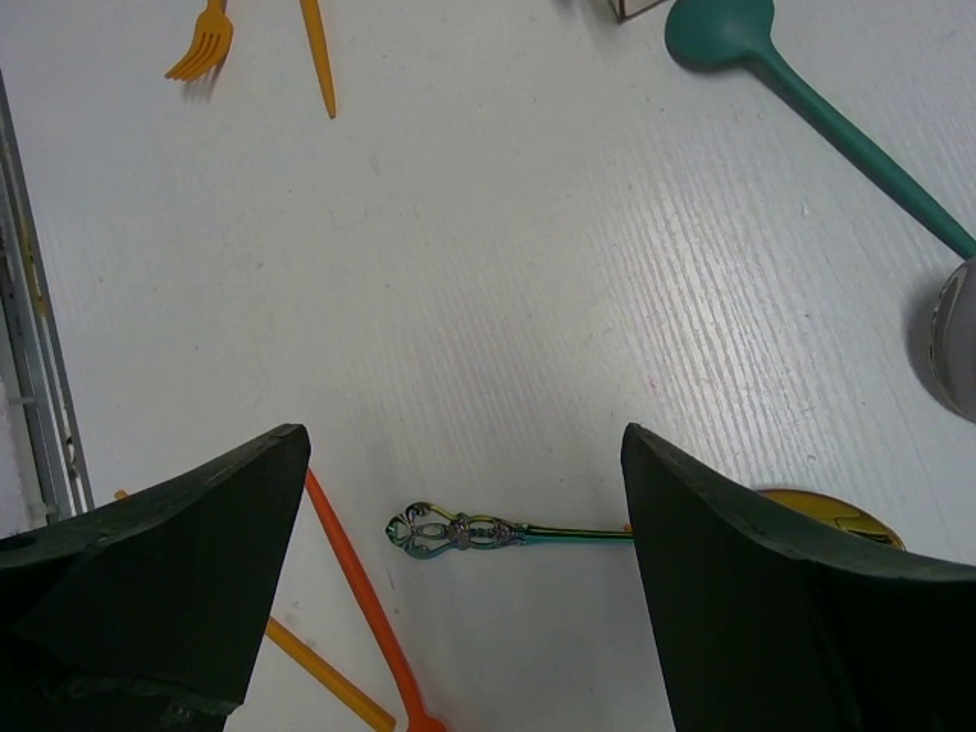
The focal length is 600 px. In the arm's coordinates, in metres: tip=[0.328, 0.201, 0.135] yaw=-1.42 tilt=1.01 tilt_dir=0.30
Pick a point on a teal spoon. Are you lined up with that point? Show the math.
Teal spoon: at (709, 34)
Going straight down, the gripper lands at: (534, 440)
Error right in the picture ~ 0.078 m
Error up in the picture ~ 0.172 m
Picture right, in the arm's axes = (cos(yaw), sin(yaw)) = (cos(-1.42), sin(-1.42)) = (0.150, -0.989)
Picture up, in the arm's axes = (-sin(yaw), cos(yaw)) = (0.989, 0.150)
Move = error right * picture right + error up * picture up = 0.078 * (0.150, -0.989) + 0.172 * (0.989, 0.150) = (0.182, -0.051) m
Goal = tip + move = (0.328, 0.201) + (0.182, -0.051) = (0.510, 0.150) m
Distance to move = sqrt(0.182**2 + (-0.051)**2) = 0.189 m
Lined up (within 0.02 m)? 0.189 >= 0.02, so no
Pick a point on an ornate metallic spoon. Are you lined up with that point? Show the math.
Ornate metallic spoon: at (424, 529)
Going straight down, the gripper lands at: (534, 440)
Error right in the picture ~ -0.051 m
Error up in the picture ~ -0.042 m
Picture right, in the arm's axes = (cos(yaw), sin(yaw)) = (cos(-1.42), sin(-1.42)) = (0.150, -0.989)
Picture up, in the arm's axes = (-sin(yaw), cos(yaw)) = (0.989, 0.150)
Move = error right * picture right + error up * picture up = -0.051 * (0.150, -0.989) + (-0.042) * (0.989, 0.150) = (-0.049, 0.044) m
Goal = tip + move = (0.328, 0.201) + (-0.049, 0.044) = (0.279, 0.245) m
Distance to move = sqrt((-0.049)**2 + 0.044**2) = 0.066 m
Lined up (within 0.02 m)? 0.066 >= 0.02, so no
